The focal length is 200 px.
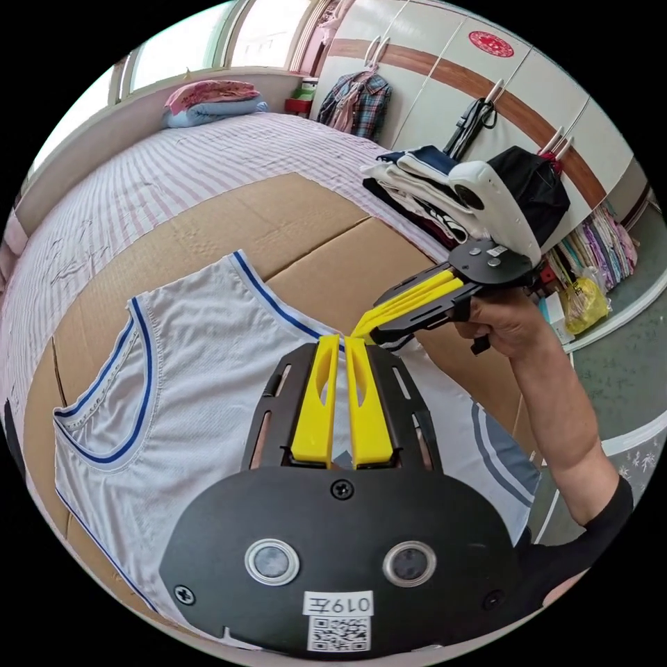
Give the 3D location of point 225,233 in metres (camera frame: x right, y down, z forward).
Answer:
(-0.213, -0.199, 0.310)

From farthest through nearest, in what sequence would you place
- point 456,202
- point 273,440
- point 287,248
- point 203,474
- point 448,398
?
point 456,202 → point 287,248 → point 448,398 → point 203,474 → point 273,440

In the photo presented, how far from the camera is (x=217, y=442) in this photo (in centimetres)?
19.0

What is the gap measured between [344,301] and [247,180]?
19.93 inches

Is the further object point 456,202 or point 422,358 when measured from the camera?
point 456,202

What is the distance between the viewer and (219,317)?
0.803ft

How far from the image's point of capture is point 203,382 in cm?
21.1

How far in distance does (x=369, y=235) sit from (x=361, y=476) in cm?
45.2

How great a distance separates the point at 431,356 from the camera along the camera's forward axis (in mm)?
309

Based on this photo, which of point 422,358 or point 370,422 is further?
point 422,358

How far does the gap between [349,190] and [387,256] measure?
1.042 ft

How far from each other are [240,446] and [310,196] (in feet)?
1.766

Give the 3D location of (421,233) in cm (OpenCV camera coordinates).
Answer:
(26.0, -31.7, 51.4)

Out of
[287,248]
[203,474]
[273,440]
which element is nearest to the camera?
[273,440]

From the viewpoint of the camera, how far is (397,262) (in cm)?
38.7

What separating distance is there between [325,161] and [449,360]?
2.662 feet

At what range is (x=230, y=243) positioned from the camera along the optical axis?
1.001ft

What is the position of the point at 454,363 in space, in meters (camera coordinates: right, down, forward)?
(0.215, 0.047, 0.315)

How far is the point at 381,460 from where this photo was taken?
61 millimetres

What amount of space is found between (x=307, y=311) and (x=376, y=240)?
249mm

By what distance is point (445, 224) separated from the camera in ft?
1.469

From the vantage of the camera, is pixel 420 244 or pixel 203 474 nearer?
pixel 203 474

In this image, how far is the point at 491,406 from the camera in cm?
30.3
